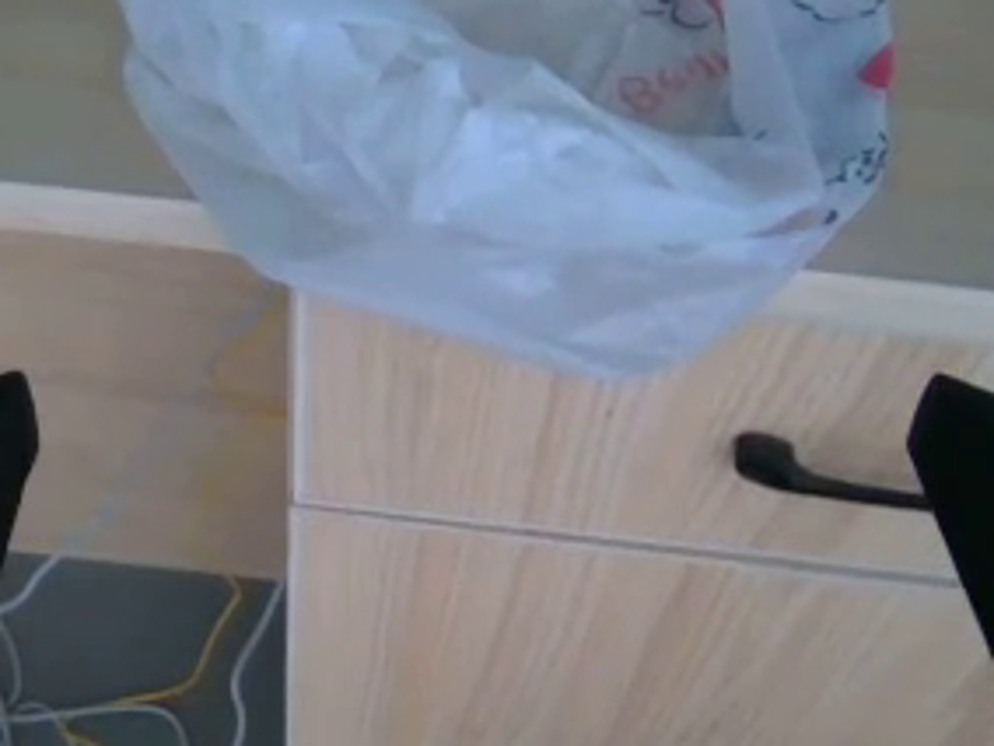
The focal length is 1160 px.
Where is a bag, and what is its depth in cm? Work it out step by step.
Pixel: (512, 15)
Opposite edges: (131, 89), (883, 89)
Size in pixels = 883 − 131 = 752 px
Actual size ≈ 24.6 cm
Distance = focal length × actual size / size in pixels = 1160 × 24.6 / 752 = 37.9 cm
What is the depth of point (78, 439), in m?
1.186
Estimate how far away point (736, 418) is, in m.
0.407
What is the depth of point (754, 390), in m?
0.394
